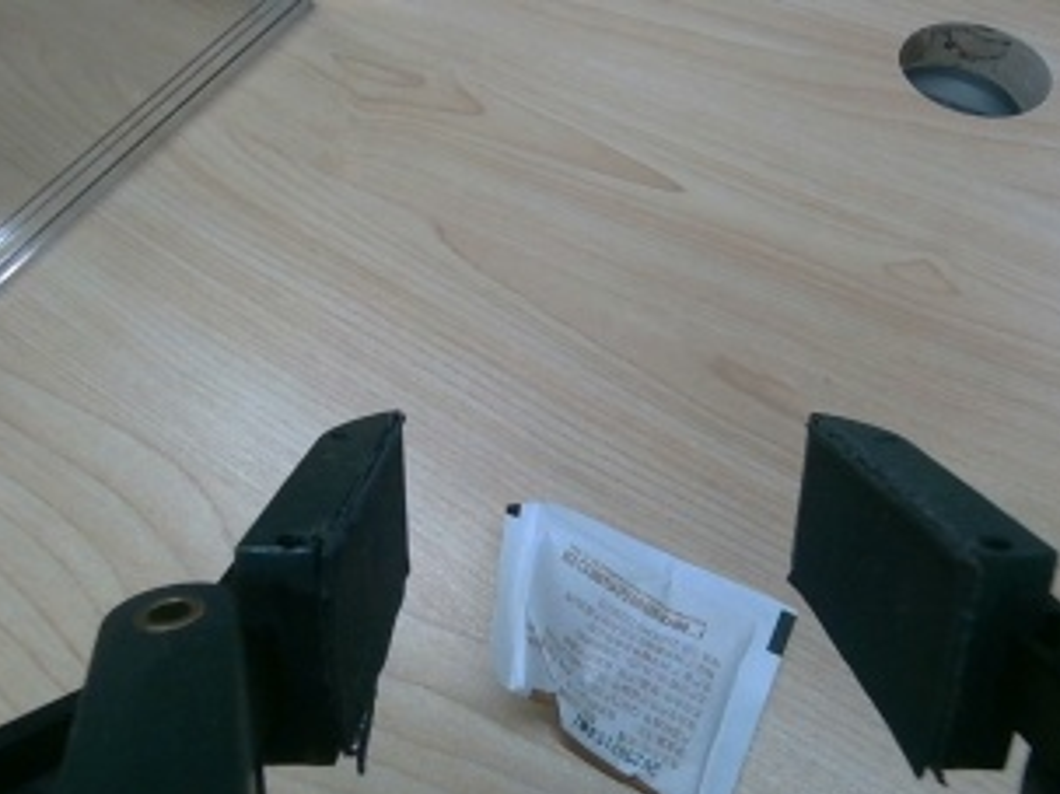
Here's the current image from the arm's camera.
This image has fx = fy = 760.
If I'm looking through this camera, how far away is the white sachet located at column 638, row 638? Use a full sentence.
Along the camera's viewing axis, the white sachet located at column 638, row 638 is 162 mm out.

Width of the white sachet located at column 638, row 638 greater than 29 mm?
Yes.

